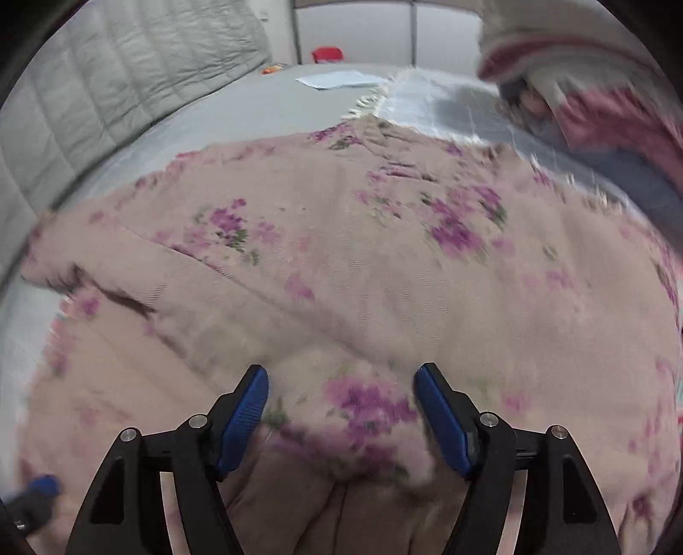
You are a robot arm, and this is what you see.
### Which one's further back, the point at <238, 139> or the point at <415, 443>?
point at <238, 139>

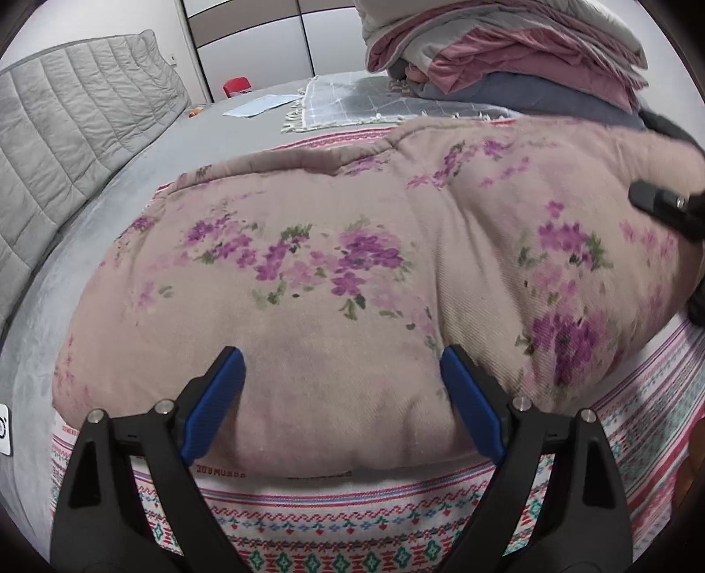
### Which one's further back, the point at <337, 251> or the point at <334, 348>?
point at <337, 251>

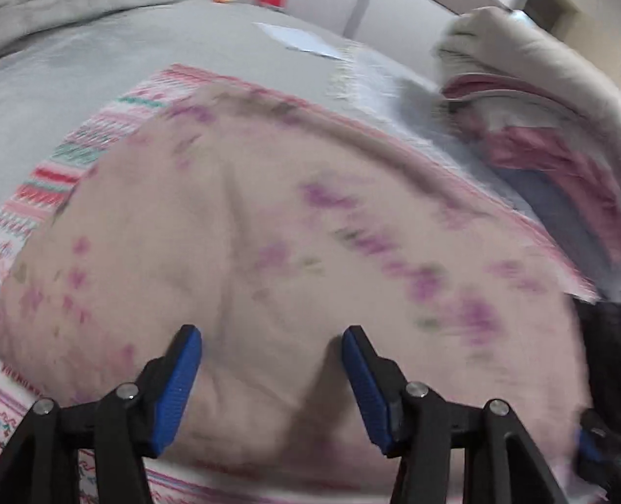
### Which one's further back, the point at <195, 39> or the point at <234, 9>?
point at <234, 9>

